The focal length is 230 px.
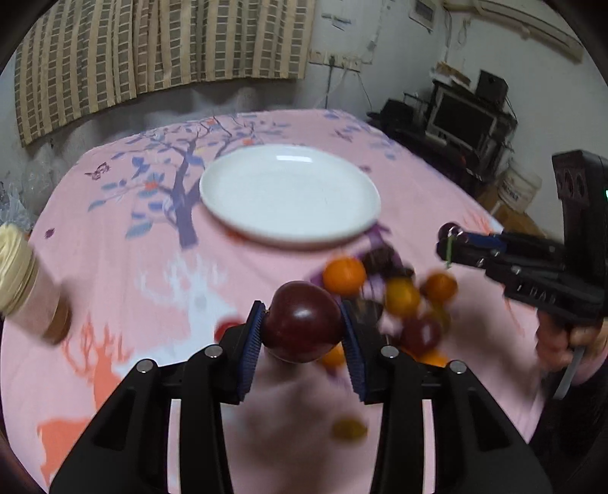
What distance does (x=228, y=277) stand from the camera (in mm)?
232

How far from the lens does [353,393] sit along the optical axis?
0.165m

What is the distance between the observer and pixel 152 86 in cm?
63.4

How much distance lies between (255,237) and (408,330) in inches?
6.99

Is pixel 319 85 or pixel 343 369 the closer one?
pixel 343 369

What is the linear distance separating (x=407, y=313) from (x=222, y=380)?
0.639 feet

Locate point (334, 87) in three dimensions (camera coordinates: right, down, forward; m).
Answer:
(0.188, -0.914, 1.076)

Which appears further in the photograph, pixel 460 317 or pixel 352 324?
pixel 460 317

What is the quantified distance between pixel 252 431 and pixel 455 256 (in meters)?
0.202

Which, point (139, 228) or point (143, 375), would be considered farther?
point (139, 228)

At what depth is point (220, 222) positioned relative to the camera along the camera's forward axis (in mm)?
284

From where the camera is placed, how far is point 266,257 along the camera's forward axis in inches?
10.08

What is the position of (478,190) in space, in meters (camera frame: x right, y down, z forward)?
(0.986, -0.331, 0.990)

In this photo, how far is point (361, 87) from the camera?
3.701 ft

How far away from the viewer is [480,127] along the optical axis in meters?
0.945

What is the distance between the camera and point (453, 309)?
9.22 inches

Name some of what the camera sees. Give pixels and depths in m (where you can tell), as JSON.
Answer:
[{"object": "dark red plum", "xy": [301, 326], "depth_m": 0.094}, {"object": "screen", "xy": [463, 113], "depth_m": 1.020}, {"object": "cream lid", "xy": [22, 281]}, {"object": "white plate", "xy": [288, 195], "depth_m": 0.339}, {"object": "pink patterned tablecloth", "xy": [133, 266], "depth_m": 0.220}]

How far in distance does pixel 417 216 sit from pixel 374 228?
0.100 metres
